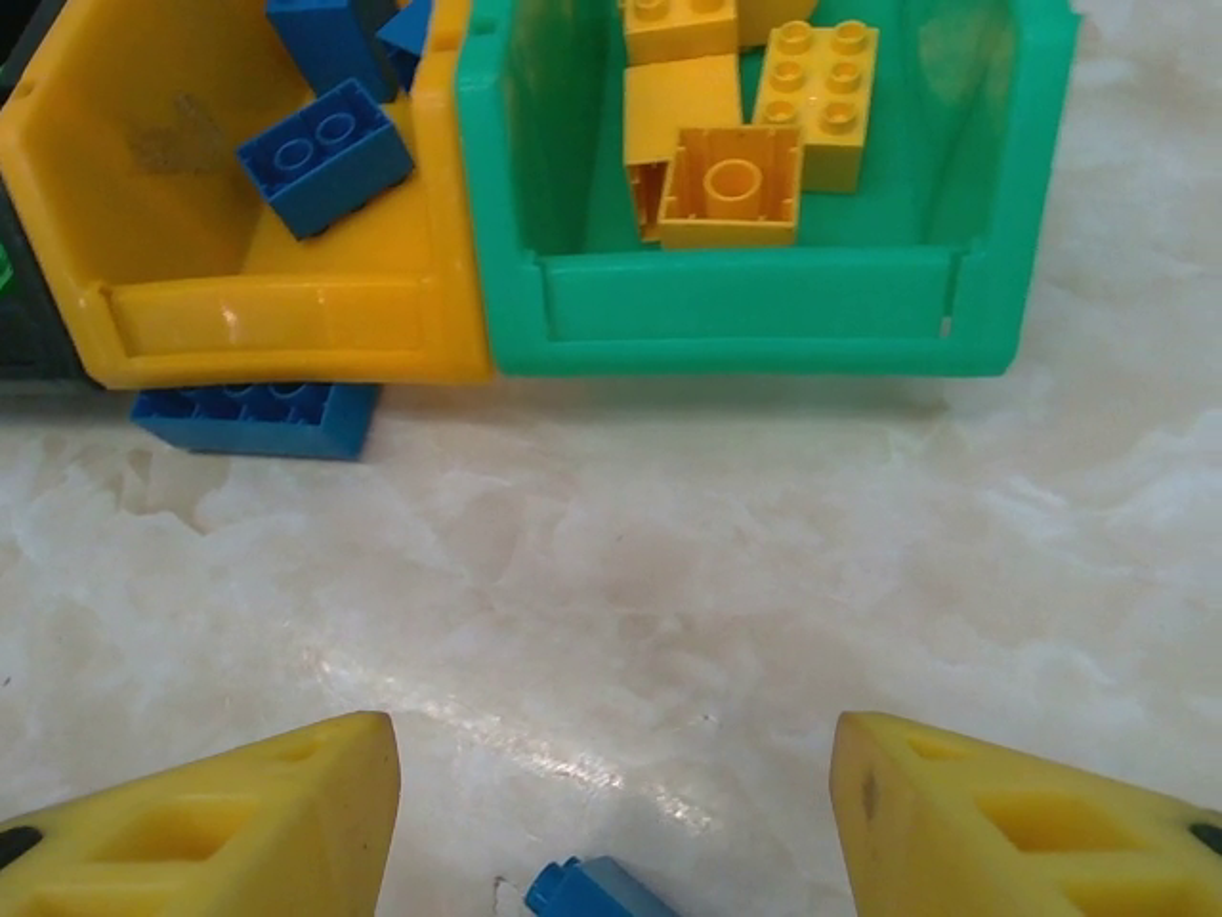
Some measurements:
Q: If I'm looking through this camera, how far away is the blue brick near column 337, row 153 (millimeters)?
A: It's 245 millimeters away.
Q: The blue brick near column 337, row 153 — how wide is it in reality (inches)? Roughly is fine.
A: Around 2 inches across.
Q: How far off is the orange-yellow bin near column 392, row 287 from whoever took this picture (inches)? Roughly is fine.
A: Looks like 7 inches.
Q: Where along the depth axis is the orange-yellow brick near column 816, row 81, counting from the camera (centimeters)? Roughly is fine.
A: Depth: 22 centimeters.
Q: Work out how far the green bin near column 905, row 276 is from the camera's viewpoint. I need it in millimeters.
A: Maybe 163 millimeters.
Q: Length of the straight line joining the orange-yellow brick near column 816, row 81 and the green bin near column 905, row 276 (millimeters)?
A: That's roughly 90 millimeters.
